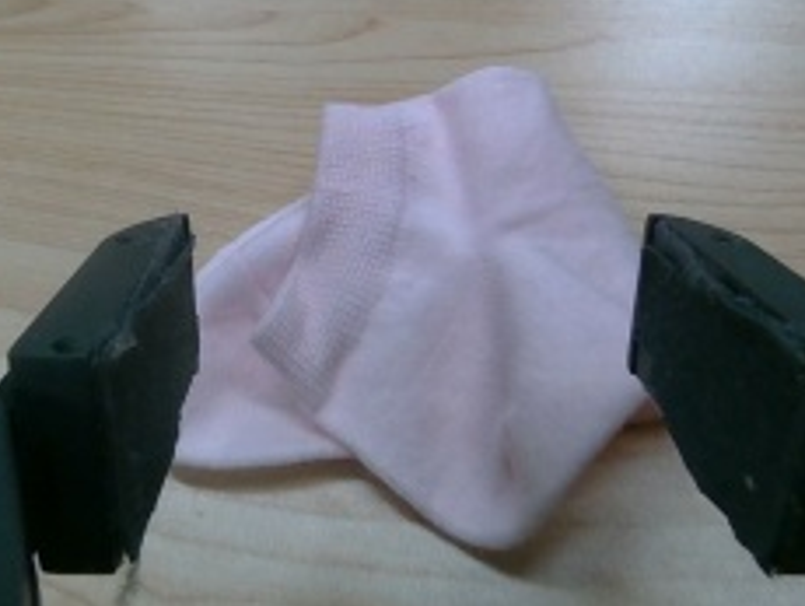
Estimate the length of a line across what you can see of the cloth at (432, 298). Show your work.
Physical span: about 9.0 cm
Edges: (383, 476), (496, 68)
Span in the image = sqrt((496 - 383)^2 + (476 - 68)^2) = 423 px
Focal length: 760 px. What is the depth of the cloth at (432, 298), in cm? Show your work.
Distance = focal length * physical span / span in the image = 760 * 9.0 / 423 = 16.2 cm
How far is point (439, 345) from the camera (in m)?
0.14
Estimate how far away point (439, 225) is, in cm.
15.4
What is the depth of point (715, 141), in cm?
18.2
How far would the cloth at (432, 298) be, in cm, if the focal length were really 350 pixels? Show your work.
Distance = focal length * physical span / span in the image = 350 * 9.0 / 423 = 7.4 cm
